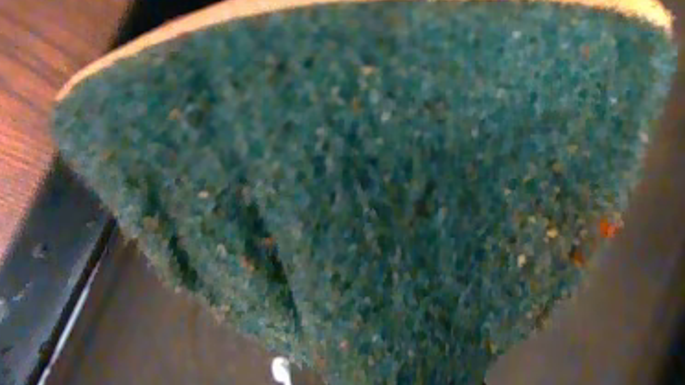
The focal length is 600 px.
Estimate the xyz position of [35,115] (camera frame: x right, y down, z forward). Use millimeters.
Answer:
(-101, -26, 210)

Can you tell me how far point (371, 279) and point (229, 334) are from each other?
14.4 cm

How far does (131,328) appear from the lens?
7.87 inches

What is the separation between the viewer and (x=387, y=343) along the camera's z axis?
63 millimetres

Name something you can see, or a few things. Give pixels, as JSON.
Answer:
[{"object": "green sponge", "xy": [396, 194]}]

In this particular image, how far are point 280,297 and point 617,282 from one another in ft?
0.48

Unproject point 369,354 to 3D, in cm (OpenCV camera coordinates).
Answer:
(0.3, 1.7, 6.3)

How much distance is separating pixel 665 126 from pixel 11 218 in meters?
0.21

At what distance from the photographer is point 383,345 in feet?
0.21

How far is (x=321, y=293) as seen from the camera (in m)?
0.06

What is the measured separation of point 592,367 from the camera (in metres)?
0.18

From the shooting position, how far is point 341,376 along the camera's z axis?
66 mm

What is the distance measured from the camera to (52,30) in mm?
210

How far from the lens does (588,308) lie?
0.592 feet

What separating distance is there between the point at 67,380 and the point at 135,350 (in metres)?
0.02
